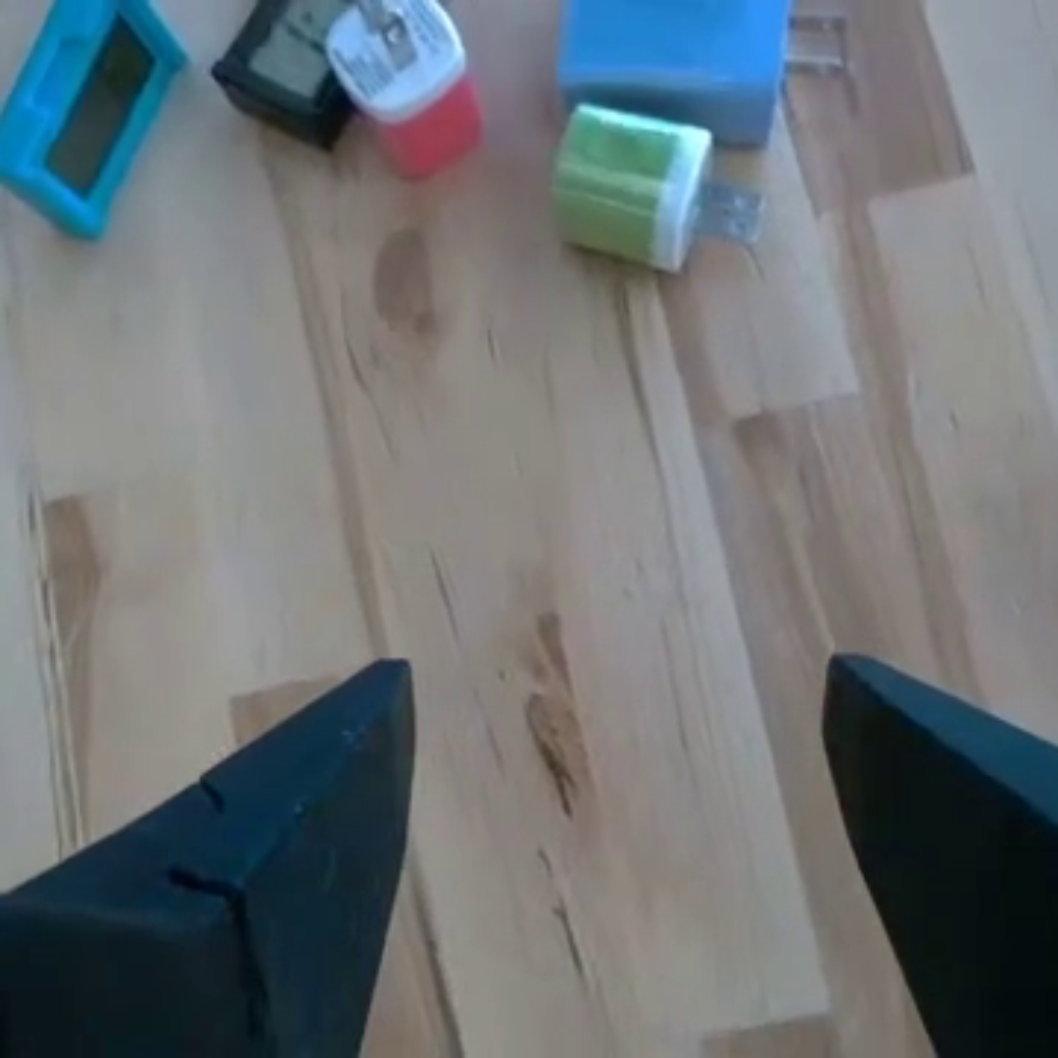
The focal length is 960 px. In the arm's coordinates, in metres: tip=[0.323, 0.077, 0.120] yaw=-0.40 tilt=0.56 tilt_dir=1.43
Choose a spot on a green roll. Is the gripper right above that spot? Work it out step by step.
Green roll: at (633, 177)
Going straight down, the gripper lands at: (677, 700)
Gap right in the image: about -0.007 m
Gap up in the image: about 0.123 m
Image right, in the arm's axes = (cos(yaw), sin(yaw)) = (cos(-0.40), sin(-0.40)) = (0.921, -0.389)
Image up, in the arm's axes = (-sin(yaw), cos(yaw)) = (0.389, 0.921)
Move = gap right * image right + gap up * image up = -0.007 * (0.921, -0.389) + 0.123 * (0.389, 0.921) = (0.041, 0.116) m
Target = tip + move = (0.323, 0.077) + (0.041, 0.116) = (0.364, 0.193) m
Distance to move = sqrt(0.041^2 + 0.116^2) = 0.123 m
Lined up (within 0.02 m)? 0.123 >= 0.02, so no
